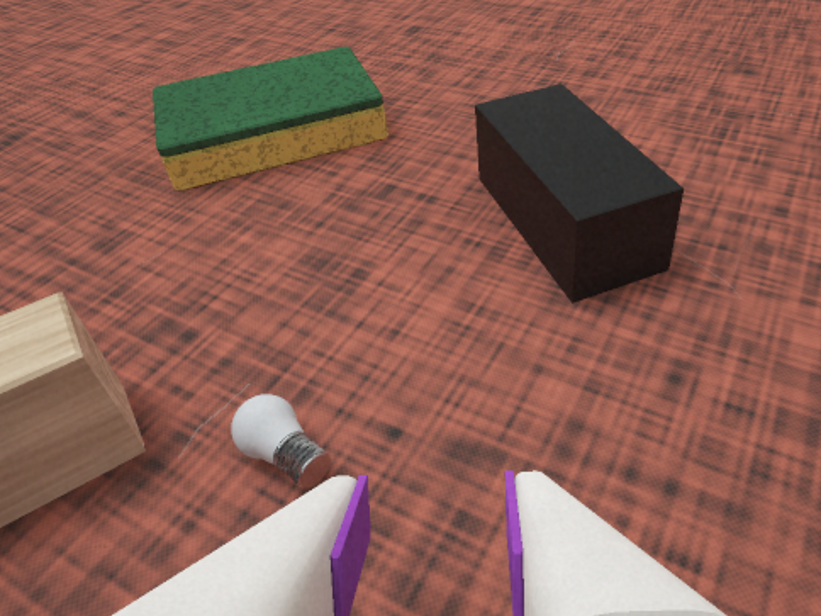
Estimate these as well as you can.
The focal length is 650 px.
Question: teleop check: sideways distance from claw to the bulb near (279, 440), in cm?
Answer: Left 5 centimetres.

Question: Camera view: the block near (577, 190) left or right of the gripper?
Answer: Right.

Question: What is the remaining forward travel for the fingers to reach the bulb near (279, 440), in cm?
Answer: 5 centimetres.

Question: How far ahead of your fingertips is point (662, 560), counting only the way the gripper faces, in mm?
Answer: 30 millimetres.

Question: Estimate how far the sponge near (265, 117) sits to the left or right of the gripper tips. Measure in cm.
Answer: Left 9 centimetres.

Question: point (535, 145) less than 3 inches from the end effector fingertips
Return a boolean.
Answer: False

